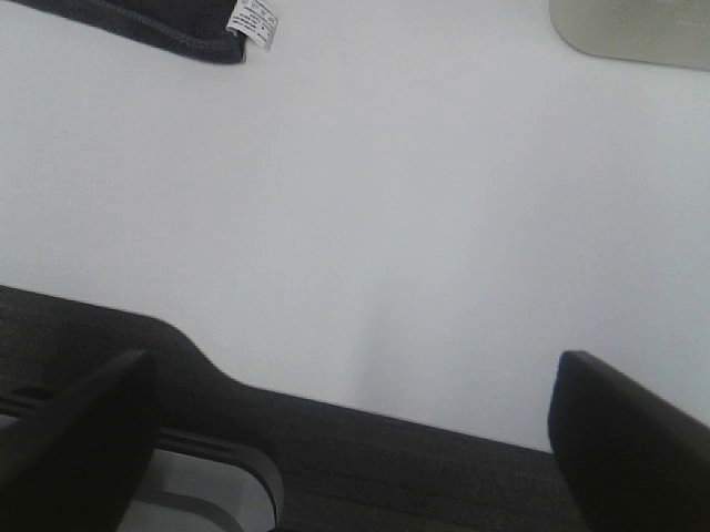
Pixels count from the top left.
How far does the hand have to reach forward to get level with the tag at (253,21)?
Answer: About 24.9 cm
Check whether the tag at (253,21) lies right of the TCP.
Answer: Nope
